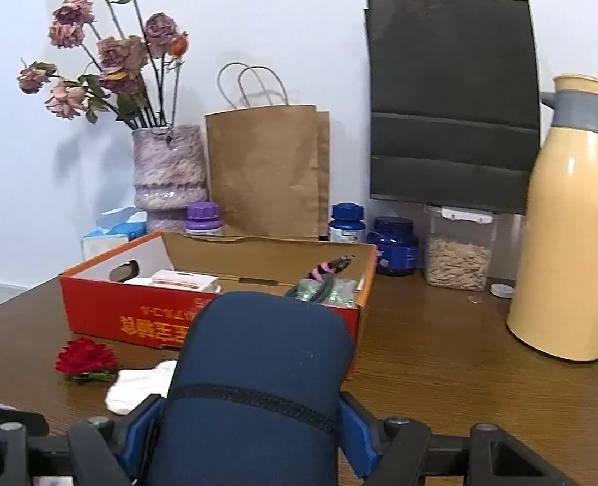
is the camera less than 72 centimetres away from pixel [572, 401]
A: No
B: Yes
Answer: B
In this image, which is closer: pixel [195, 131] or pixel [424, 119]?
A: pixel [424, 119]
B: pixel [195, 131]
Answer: A
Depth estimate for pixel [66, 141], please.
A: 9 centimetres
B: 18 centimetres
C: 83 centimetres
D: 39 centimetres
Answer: C
